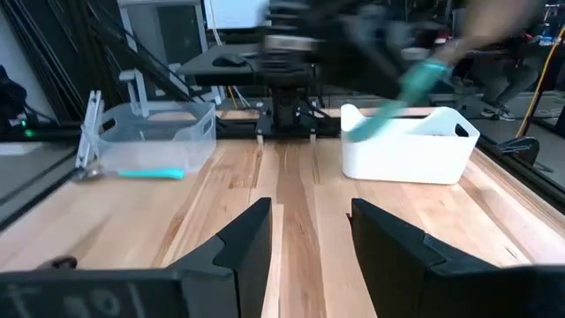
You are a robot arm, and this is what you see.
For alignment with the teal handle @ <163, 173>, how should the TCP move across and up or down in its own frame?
21.3 cm left / 12.9 cm down
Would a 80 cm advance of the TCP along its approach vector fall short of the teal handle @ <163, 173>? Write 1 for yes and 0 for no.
0
